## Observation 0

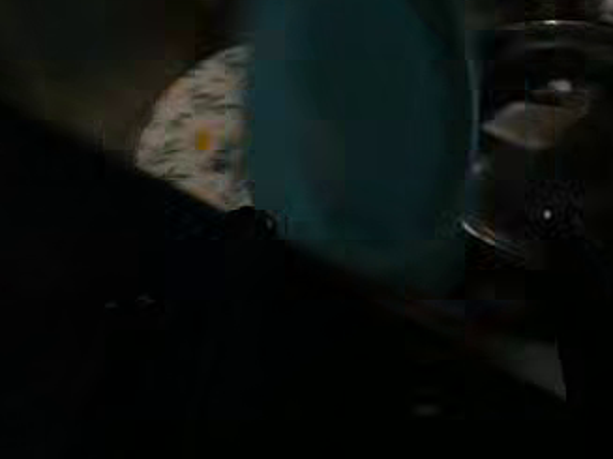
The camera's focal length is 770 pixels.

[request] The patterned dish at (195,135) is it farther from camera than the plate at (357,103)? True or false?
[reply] True.
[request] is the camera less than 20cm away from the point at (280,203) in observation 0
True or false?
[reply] False.
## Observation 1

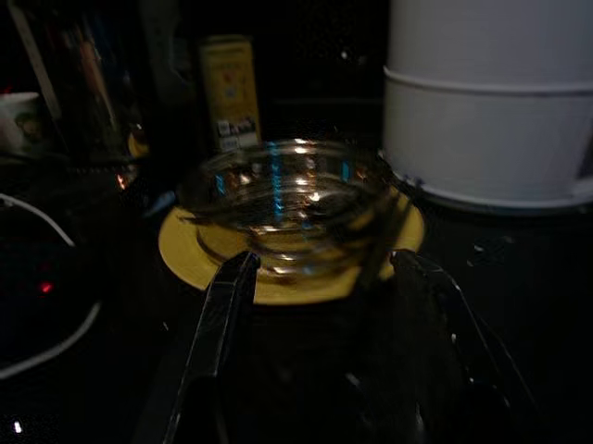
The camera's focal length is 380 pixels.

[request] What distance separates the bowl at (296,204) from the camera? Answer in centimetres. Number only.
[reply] 32.7
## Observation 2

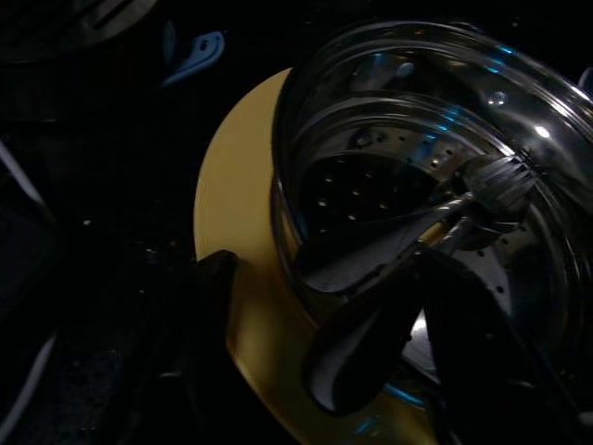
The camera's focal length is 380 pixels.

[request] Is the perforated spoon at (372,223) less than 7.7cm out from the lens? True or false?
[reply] False.
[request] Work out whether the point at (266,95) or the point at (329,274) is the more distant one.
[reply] point at (266,95)
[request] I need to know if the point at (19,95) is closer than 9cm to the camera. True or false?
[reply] False.
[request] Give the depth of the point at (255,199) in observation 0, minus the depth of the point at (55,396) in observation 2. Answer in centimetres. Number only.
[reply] 19.0
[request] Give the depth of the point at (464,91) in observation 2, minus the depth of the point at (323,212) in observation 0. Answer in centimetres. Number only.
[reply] -12.6
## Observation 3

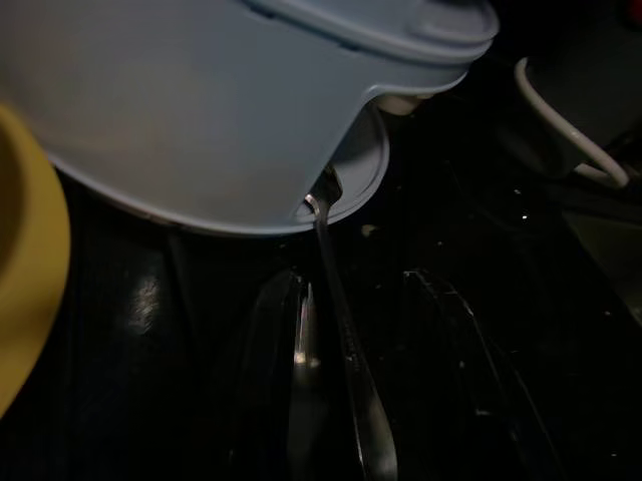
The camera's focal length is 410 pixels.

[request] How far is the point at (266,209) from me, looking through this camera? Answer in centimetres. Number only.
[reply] 14.4
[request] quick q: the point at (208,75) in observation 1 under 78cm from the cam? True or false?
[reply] True.
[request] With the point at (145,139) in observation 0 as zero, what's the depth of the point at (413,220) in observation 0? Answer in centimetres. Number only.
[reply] -14.5
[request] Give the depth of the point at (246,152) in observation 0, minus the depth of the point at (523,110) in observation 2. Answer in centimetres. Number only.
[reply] 13.1
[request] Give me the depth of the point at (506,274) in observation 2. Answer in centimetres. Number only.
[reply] 17.4
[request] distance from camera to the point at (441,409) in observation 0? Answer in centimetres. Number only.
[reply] 12.7
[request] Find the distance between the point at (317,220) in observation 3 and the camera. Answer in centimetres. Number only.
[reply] 14.3
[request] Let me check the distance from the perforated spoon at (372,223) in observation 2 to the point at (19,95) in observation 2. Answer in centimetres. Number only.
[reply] 15.8
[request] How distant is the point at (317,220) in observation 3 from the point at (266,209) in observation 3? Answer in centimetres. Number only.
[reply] 1.9
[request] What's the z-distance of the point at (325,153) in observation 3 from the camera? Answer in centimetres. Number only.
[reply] 16.3
